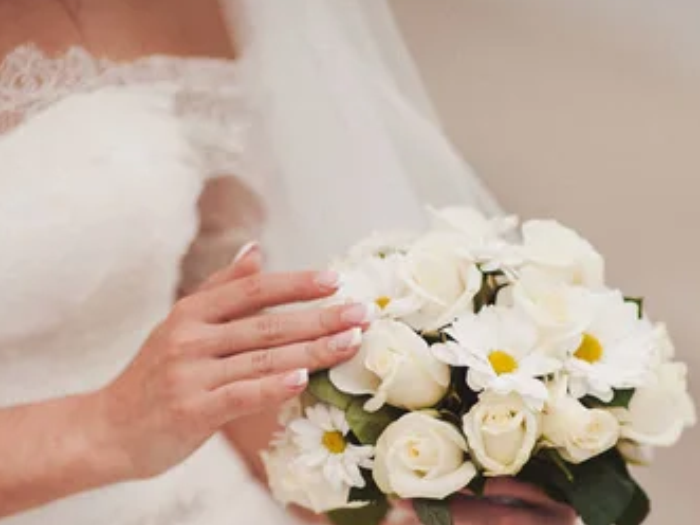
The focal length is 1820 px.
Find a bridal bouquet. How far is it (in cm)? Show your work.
Position in the image: (485, 382)
Edges: (286, 415), (671, 344)
Apparent size = √((671 - 286)² + (415 - 344)²) = 391 px
Actual size ≈ 22.8 cm
Distance = focal length · actual size / apparent size = 1820 · 22.8 / 391 = 106.1 cm
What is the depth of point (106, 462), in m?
1.142
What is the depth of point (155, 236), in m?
1.238
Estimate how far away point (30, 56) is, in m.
1.235
